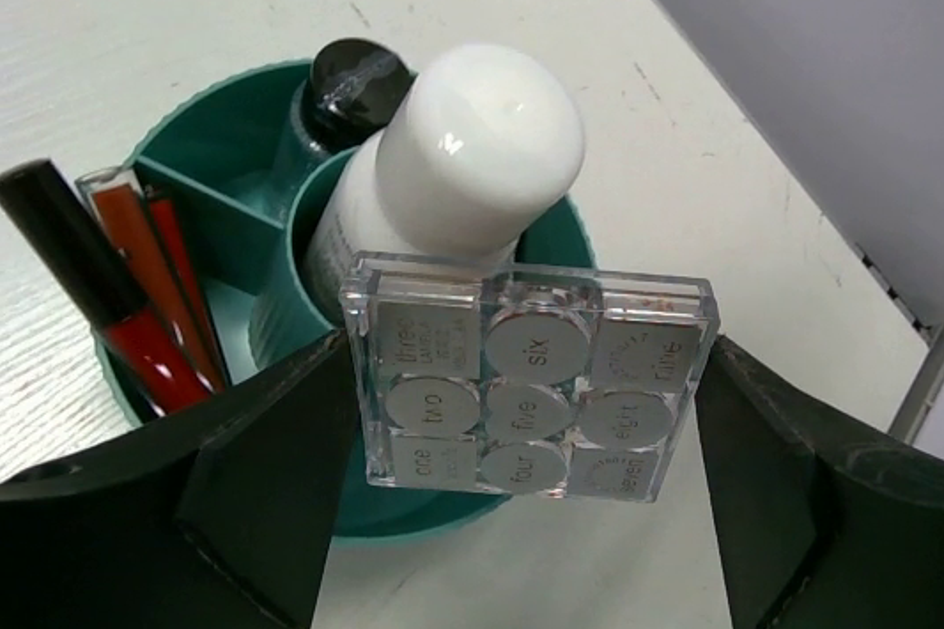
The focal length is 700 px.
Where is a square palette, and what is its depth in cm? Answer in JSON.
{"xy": [516, 378], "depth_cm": 13.7}
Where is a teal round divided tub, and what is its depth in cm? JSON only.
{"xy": [208, 153], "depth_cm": 22.1}
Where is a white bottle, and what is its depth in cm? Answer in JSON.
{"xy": [480, 149], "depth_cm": 12.5}
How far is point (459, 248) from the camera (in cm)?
14.6
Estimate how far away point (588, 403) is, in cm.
14.1
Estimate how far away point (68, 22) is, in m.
0.280
